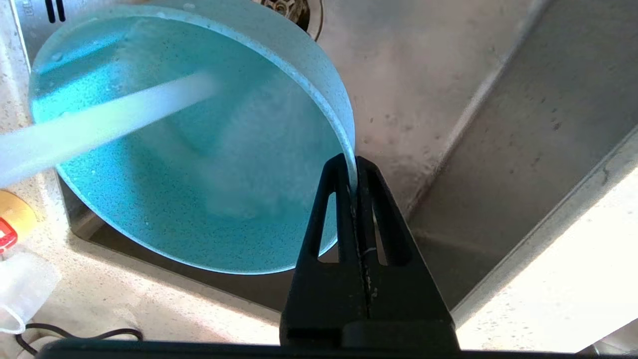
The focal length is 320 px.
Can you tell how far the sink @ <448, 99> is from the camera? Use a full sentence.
From the lens, the sink @ <448, 99> is about 39.6 cm away.
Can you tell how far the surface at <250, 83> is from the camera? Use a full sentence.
From the lens, the surface at <250, 83> is about 15.0 cm away.
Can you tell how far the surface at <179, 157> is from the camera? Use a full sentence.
From the lens, the surface at <179, 157> is about 16.4 cm away.
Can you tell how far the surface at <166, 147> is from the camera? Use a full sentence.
From the lens, the surface at <166, 147> is about 16.0 cm away.
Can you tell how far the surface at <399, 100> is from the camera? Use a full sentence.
From the lens, the surface at <399, 100> is about 41.7 cm away.
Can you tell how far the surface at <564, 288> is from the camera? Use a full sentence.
From the lens, the surface at <564, 288> is about 24.0 cm away.
